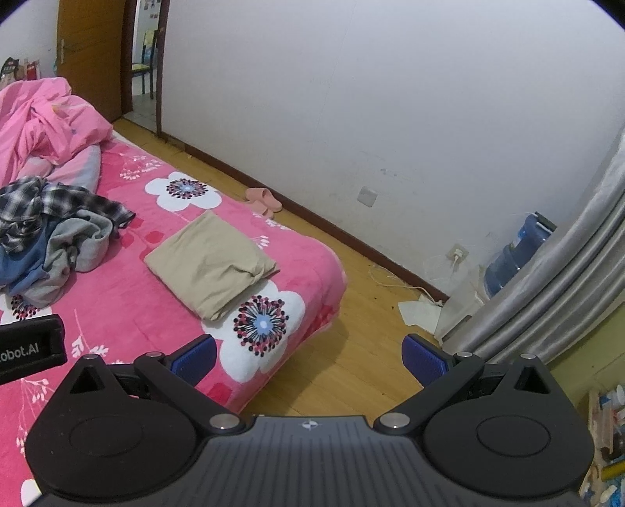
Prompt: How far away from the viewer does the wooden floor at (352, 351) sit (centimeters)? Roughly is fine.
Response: 113

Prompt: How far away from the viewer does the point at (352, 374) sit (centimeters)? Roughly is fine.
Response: 106

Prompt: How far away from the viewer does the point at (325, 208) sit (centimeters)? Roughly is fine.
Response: 151

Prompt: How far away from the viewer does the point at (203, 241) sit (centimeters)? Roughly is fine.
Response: 65

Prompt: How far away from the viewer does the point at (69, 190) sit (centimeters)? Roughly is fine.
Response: 51

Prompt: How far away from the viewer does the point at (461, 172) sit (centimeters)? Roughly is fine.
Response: 101

